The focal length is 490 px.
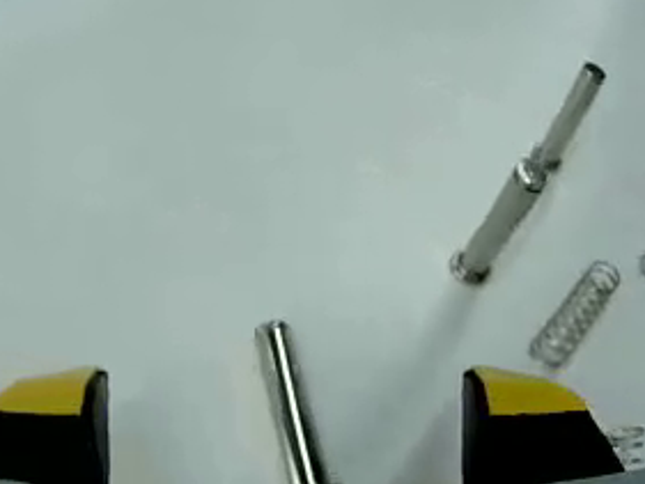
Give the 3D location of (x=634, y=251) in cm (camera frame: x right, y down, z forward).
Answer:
(15.2, 1.0, 20.3)

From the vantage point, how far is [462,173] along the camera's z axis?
8.48 inches

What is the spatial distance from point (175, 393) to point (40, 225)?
0.291 feet

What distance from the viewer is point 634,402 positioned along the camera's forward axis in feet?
0.527

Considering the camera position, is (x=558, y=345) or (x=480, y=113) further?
(x=480, y=113)

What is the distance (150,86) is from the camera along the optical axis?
22.2 cm

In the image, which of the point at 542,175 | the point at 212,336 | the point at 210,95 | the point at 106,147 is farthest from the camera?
the point at 210,95

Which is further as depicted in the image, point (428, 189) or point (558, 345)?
point (428, 189)

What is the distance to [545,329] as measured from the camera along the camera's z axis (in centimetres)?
17.1

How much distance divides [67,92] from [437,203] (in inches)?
7.34

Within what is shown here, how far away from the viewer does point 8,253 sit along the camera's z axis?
6.36 inches

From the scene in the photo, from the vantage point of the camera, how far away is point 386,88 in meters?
0.242

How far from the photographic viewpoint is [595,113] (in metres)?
0.258

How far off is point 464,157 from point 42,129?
20.1cm

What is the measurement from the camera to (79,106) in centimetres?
20.9

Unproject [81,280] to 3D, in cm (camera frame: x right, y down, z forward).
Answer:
(-8.7, 1.7, 16.2)

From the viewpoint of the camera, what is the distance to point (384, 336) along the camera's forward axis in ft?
0.552

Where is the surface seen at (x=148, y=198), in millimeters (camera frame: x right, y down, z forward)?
(-70, -17, 186)

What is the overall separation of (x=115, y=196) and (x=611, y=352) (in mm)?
214

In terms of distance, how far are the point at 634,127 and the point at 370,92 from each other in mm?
177

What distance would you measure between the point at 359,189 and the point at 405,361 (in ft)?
0.248

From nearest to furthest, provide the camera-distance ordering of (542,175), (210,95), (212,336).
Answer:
(542,175), (212,336), (210,95)

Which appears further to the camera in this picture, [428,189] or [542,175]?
[428,189]
